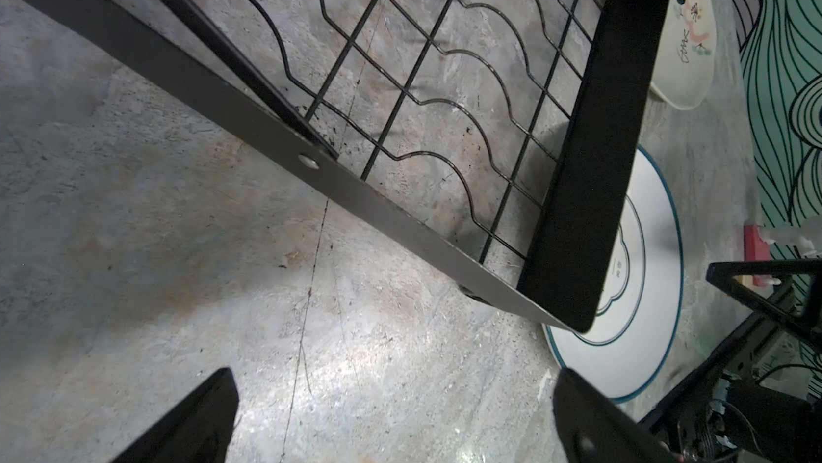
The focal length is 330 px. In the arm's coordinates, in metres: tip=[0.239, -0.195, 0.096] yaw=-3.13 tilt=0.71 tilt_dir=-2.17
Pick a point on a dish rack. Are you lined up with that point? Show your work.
Dish rack: pixel (422, 106)
Going straight down, the gripper lands at: (314, 313)
Gap right in the picture ≈ 0.062 m
Gap up in the picture ≈ 0.111 m
Picture right, in the arm's axes = (cos(yaw), sin(yaw)) = (cos(-3.13), sin(-3.13)) = (-1.000, -0.012)
Picture up, in the arm's axes = (-sin(yaw), cos(yaw)) = (0.012, -1.000)
Move = gap right × picture right + gap up × picture up = 0.062 × (-1.000, -0.012) + 0.111 × (0.012, -1.000) = (-0.061, -0.112) m
New position = tip + move = (0.239, -0.195) + (-0.061, -0.112) = (0.178, -0.307) m
Distance to move = √((-0.061)² + (-0.112)²) = 0.128 m
Lined up (within 0.02 m)? 0.128 ≥ 0.02, so no
